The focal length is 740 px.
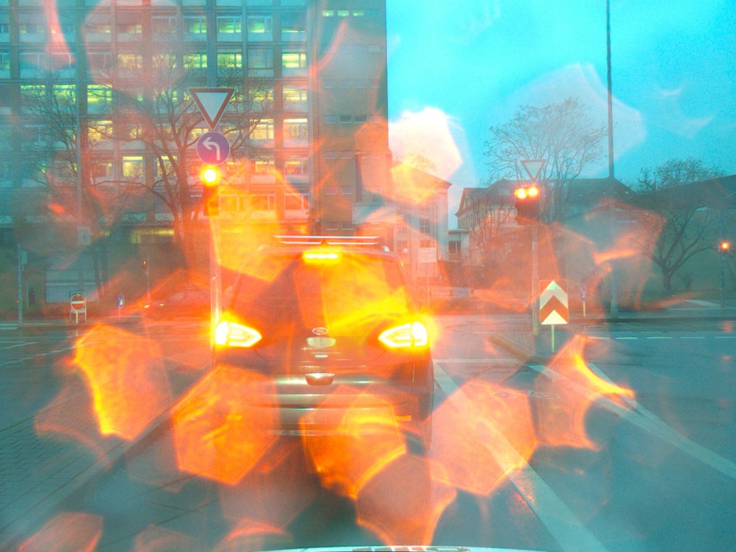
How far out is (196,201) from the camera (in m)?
13.4

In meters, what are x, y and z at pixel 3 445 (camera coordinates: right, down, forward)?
(-3.02, 1.33, 6.17)

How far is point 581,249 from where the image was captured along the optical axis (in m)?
13.2

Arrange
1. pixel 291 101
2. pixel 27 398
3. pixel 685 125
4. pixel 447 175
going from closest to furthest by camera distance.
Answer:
pixel 685 125 → pixel 291 101 → pixel 447 175 → pixel 27 398

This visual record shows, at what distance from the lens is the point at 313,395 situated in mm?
5474

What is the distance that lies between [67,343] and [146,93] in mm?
18669

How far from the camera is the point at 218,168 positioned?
13.4m

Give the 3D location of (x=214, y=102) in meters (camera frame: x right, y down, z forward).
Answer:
(-2.76, -2.96, 13.31)

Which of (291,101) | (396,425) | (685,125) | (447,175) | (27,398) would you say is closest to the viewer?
(396,425)

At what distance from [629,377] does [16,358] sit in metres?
23.6

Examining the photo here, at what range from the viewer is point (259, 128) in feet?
44.3

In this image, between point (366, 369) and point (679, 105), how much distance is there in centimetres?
951

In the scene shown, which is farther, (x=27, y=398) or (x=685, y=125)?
(x=27, y=398)

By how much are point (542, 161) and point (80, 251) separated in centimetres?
2132

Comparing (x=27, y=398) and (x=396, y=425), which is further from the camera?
(x=27, y=398)

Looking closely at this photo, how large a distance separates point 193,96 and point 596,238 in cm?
756

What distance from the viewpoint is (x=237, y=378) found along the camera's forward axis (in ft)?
18.1

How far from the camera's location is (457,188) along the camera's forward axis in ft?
54.2

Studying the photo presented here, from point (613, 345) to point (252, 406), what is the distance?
355 inches

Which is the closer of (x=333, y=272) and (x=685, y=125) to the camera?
(x=333, y=272)

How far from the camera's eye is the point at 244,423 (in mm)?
5490

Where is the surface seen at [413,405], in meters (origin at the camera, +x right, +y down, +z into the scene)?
(0.34, 0.92, 5.57)

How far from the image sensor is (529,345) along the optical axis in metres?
13.3
